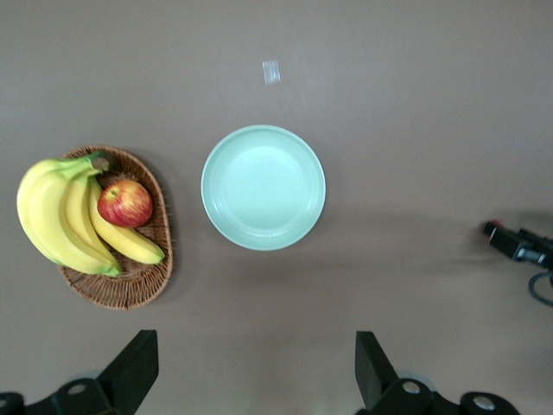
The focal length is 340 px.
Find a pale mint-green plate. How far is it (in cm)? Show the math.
Position in the image: (263, 189)
Endpoints: (263, 125), (263, 250)
Span in pixels = 250 - 125 = 125 px
Real span ≈ 19.9 cm
Depth = focal length * real span / span in pixels = 340 * 19.9 / 125 = 54.1 cm
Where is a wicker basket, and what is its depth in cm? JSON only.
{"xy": [141, 281], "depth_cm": 58.9}
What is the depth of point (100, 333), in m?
0.627
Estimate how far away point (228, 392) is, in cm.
63.9
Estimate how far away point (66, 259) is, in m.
0.488
